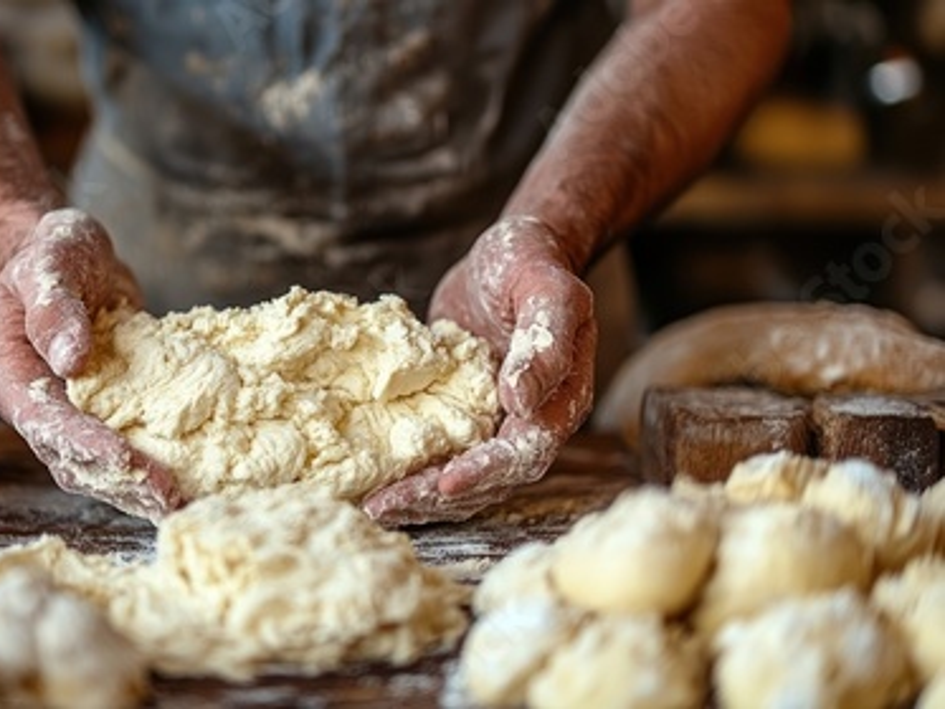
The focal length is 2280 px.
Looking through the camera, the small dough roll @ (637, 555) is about 96.4 centimeters away.
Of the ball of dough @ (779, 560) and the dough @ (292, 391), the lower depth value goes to the ball of dough.
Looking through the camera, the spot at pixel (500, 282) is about 123.7 centimeters away.
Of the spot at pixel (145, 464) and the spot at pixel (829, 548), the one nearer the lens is the spot at pixel (829, 548).
